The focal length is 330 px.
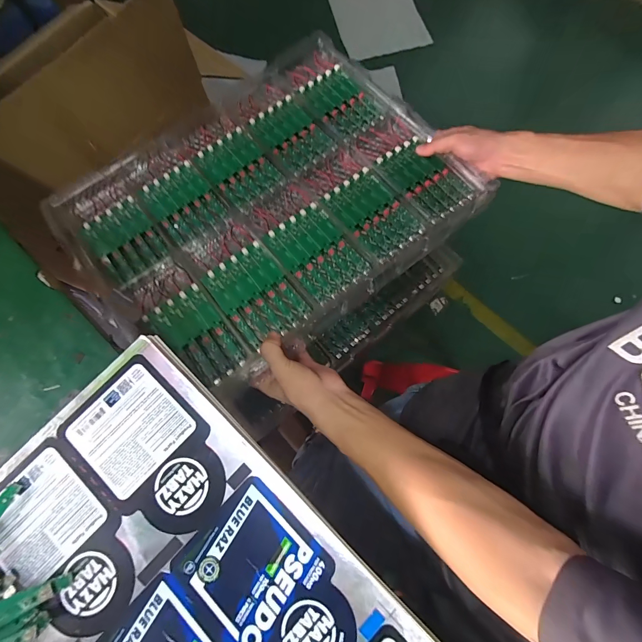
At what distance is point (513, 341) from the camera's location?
41.65 inches

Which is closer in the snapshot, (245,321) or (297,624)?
(297,624)

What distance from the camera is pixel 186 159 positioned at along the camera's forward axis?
0.528 metres

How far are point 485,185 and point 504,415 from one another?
0.335 metres

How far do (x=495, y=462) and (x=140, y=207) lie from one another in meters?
0.598

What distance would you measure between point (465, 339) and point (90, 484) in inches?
40.26

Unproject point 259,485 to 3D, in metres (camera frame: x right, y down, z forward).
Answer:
(-0.050, 0.135, 0.266)

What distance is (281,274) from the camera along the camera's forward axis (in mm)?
452

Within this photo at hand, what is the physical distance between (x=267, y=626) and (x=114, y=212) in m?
0.558

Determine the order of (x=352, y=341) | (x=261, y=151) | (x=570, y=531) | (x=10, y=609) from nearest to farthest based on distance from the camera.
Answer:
1. (x=10, y=609)
2. (x=570, y=531)
3. (x=261, y=151)
4. (x=352, y=341)

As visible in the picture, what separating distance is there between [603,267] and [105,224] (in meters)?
1.438

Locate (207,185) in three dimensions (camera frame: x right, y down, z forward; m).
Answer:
(-0.181, -0.216, 0.519)

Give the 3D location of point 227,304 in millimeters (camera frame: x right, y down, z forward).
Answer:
(-126, -23, 442)

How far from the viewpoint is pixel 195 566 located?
253 mm

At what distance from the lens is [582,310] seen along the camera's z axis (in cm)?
117.5

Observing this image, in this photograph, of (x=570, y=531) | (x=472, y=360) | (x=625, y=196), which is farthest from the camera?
(x=472, y=360)

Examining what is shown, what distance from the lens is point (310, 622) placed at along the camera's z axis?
0.800ft

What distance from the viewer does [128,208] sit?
0.512m

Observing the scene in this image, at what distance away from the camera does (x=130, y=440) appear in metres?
0.272

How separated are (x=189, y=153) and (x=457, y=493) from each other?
0.609 m

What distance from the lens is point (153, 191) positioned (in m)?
0.519
